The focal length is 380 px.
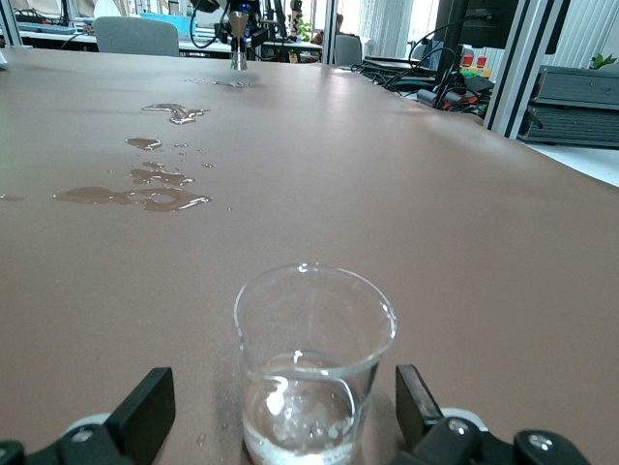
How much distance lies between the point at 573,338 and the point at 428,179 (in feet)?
0.793

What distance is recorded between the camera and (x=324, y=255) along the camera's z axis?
0.874 ft

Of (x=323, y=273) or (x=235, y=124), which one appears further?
(x=235, y=124)

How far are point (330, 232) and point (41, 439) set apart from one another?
0.684 feet

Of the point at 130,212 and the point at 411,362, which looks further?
the point at 130,212

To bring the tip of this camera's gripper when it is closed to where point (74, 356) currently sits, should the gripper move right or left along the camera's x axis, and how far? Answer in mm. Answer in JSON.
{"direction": "left", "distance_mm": 100}

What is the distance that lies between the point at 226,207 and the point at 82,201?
4.66 inches

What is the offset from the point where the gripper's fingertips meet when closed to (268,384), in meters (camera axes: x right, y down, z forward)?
(-0.009, 0.007, 0.003)

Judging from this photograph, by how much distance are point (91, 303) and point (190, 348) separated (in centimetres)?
6.7

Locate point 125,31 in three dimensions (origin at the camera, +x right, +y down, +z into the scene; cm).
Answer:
(-108.7, -118.1, 216.2)

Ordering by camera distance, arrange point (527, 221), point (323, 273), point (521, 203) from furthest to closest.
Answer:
point (521, 203)
point (527, 221)
point (323, 273)

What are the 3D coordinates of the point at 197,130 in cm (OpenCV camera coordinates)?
(-16.1, -14.7, 52.9)

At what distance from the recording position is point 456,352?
19.4cm

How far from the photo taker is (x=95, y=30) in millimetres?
2144

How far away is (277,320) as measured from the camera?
204 millimetres

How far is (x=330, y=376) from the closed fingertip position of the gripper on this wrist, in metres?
0.020

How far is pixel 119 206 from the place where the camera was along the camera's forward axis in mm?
307

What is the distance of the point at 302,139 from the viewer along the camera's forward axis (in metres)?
0.524

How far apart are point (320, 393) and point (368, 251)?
0.130m

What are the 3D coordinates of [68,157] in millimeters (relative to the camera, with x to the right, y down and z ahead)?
(-260, -82, 396)

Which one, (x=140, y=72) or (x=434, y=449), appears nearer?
(x=434, y=449)

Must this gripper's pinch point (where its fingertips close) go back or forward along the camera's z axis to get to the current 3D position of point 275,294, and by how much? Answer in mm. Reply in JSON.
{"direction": "forward", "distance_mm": 59}

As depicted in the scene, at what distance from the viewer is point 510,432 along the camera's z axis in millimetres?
157

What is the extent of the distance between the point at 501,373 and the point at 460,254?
11.2cm

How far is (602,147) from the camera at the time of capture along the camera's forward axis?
67.0 cm

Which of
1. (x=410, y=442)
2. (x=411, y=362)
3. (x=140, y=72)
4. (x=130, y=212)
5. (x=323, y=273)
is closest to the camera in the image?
(x=410, y=442)

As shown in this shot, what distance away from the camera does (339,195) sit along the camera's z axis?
36.2 cm
